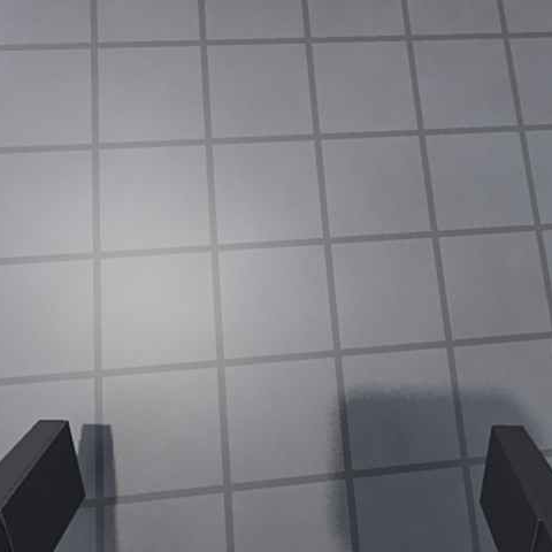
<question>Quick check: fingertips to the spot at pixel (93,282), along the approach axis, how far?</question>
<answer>The along-axis distance from the fingertips to the spot at pixel (93,282) works out to 0.033 m.</answer>
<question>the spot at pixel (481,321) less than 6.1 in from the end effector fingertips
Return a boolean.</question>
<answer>true</answer>
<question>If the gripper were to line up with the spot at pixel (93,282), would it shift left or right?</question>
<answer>To bring the tool in line with the spot at pixel (93,282), nudge it left.</answer>
